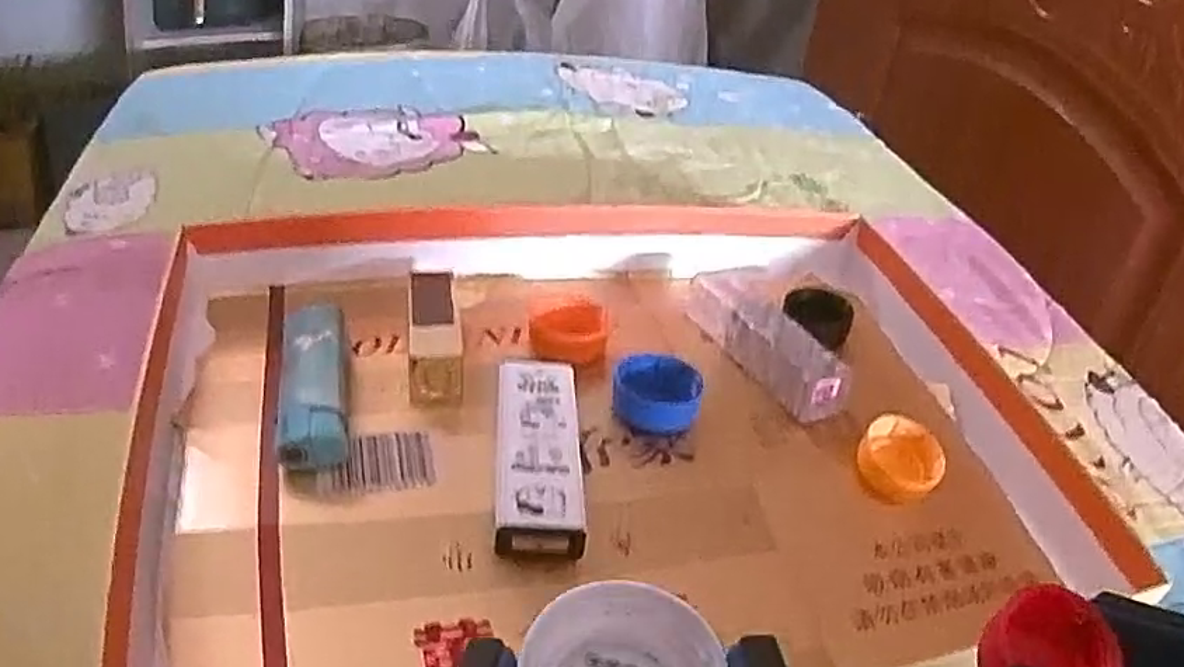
Q: Pushing the teal lighter from its right side in the image, would it travel toward the middle or the edge of the photo?
A: the edge
Q: If one arm comes in from the left edge of the photo and another from the right, which arm is farther from the teal lighter, right or left?
A: right
